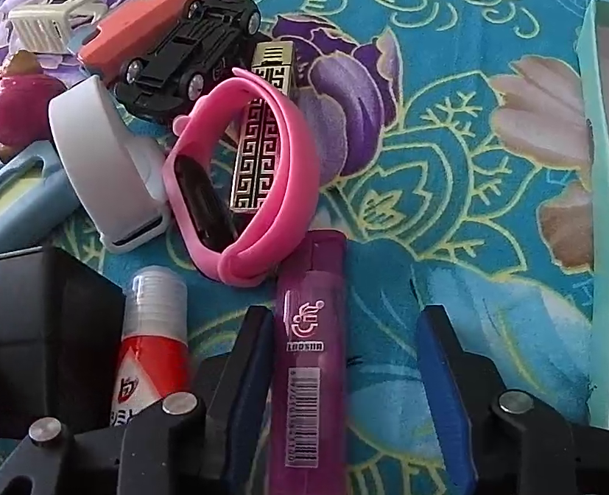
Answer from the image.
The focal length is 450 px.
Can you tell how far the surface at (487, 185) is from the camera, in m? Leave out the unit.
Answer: 0.14
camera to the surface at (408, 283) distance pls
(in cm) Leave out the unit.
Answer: 13
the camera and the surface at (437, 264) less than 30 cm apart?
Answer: yes
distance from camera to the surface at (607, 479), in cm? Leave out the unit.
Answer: 6
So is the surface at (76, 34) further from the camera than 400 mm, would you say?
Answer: no
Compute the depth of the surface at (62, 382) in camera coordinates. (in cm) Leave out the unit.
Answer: 10
